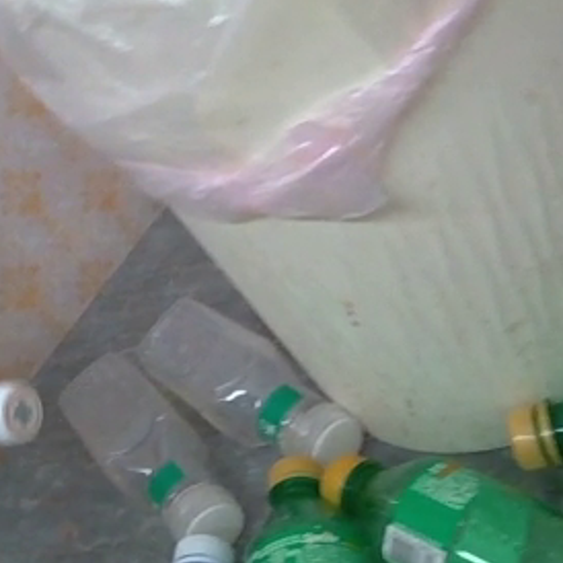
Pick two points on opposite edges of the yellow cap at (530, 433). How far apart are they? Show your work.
True size: about 2.8 cm
Edges: (524, 408), (540, 468)
Size in the image = sqrt((540 - 524)^2 + (468 - 408)^2) = 62 px
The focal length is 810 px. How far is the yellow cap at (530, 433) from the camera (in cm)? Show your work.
Depth = focal length * true size / size in the image = 810 * 2.8 / 62 = 36.6 cm
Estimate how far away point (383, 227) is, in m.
0.31
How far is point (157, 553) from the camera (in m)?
0.49
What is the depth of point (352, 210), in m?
0.30
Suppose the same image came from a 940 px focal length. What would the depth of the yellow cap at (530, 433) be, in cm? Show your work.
Depth = focal length * true size / size in the image = 940 * 2.8 / 62 = 42.5 cm
